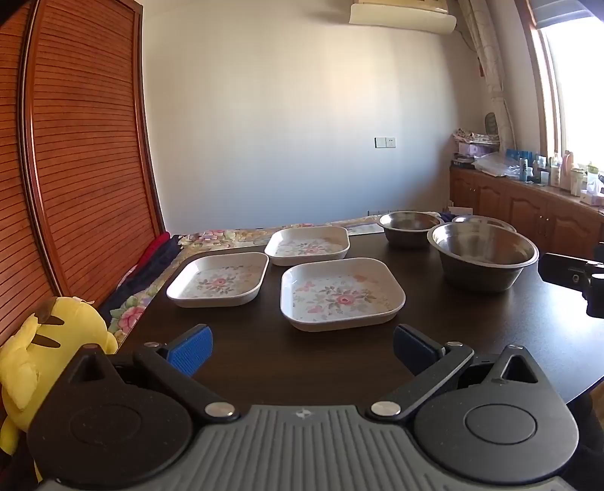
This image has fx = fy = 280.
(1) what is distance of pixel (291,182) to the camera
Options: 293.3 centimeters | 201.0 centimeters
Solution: 201.0 centimeters
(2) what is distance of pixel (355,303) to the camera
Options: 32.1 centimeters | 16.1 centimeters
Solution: 32.1 centimeters
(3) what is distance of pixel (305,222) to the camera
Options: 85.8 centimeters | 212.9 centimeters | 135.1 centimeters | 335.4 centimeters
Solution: 212.9 centimeters
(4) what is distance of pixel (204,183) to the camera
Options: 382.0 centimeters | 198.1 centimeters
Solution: 198.1 centimeters
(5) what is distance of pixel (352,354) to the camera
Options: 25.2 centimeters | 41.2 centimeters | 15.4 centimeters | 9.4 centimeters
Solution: 25.2 centimeters
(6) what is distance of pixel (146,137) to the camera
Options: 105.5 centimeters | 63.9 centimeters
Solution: 105.5 centimeters
